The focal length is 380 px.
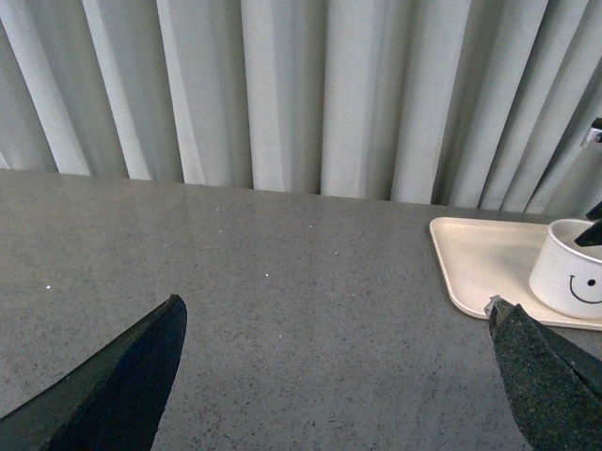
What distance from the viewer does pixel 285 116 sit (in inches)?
24.33

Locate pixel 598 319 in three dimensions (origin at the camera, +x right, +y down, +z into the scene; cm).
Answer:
(34.4, 10.2, 42.8)

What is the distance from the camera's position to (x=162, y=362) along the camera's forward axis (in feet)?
0.283

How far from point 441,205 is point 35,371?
2.127ft

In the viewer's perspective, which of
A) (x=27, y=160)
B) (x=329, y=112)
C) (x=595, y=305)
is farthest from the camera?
(x=27, y=160)

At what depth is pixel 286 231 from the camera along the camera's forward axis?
0.585 meters

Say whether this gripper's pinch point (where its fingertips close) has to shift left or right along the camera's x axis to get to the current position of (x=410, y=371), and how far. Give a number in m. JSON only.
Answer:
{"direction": "right", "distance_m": 0.099}

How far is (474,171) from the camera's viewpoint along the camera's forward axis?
625mm

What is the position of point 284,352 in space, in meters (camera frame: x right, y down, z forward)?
(-0.016, 0.124, 0.382)

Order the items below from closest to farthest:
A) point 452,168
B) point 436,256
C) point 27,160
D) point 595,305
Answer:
1. point 595,305
2. point 436,256
3. point 452,168
4. point 27,160

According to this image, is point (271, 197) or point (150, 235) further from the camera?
point (271, 197)

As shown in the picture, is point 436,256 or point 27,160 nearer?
point 436,256

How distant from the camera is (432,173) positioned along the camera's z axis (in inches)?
25.08

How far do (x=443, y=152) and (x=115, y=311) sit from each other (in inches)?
21.89

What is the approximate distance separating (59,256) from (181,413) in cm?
33.0

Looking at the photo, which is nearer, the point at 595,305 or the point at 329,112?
the point at 595,305

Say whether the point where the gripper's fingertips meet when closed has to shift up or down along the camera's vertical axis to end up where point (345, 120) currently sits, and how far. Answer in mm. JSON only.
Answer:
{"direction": "up", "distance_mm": 199}

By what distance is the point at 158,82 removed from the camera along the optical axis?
0.637 metres

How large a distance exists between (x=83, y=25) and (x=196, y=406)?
611mm

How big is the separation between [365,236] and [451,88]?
250mm

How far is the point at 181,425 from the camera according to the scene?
31.4 cm

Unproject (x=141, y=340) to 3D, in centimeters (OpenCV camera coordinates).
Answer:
(-3.3, 2.3, 7.9)

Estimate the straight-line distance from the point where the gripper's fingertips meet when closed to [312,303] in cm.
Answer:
35.0

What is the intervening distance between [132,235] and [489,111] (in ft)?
1.886

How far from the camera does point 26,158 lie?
29.75 inches

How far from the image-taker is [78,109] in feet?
2.237

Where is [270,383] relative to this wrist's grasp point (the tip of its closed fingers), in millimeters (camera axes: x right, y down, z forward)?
(-37, 122, 249)
